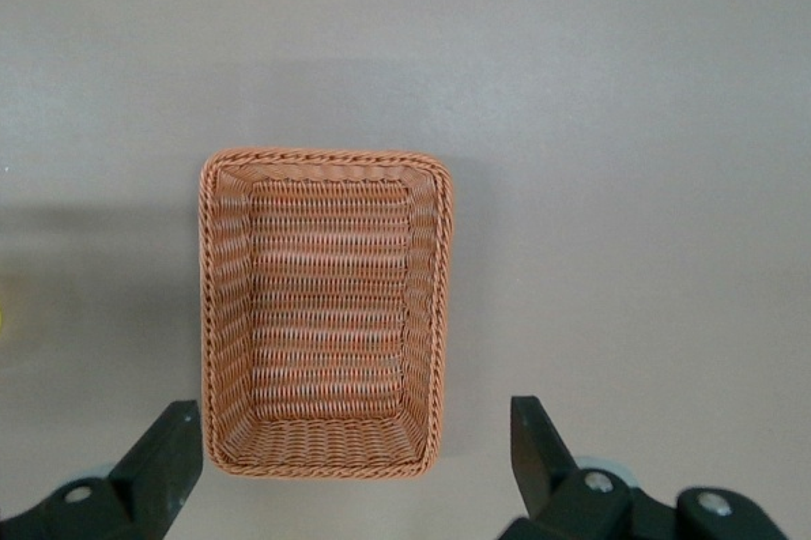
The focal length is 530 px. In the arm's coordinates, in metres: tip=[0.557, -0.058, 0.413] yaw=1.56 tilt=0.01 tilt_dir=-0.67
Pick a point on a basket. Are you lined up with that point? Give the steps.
Basket: pixel (325, 244)
Where the gripper would land: (379, 224)
Error right in the image ~ -0.059 m
Error up in the image ~ -0.021 m
Image right, in the arm's axes = (cos(yaw), sin(yaw)) = (cos(1.56), sin(1.56)) = (0.011, 1.000)
Image up, in the arm's axes = (-sin(yaw), cos(yaw)) = (-1.000, 0.011)
Move = error right * image right + error up * image up = -0.059 * (0.011, 1.000) + (-0.021) * (-1.000, 0.011) = (0.020, -0.059) m
New position = tip + move = (0.557, -0.058) + (0.020, -0.059) = (0.577, -0.117) m
Distance to move = sqrt(0.020**2 + (-0.059)**2) = 0.062 m
Lined up (within 0.02 m)? 0.062 >= 0.02, so no
